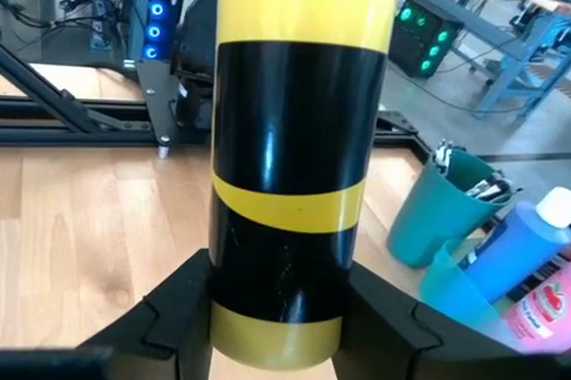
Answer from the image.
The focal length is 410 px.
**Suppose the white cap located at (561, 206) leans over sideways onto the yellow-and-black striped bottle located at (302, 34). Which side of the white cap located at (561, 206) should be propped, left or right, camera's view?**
Left.

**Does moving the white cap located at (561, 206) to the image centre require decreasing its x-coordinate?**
Yes.

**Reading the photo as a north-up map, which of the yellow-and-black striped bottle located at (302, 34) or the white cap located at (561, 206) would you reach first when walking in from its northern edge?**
The yellow-and-black striped bottle.

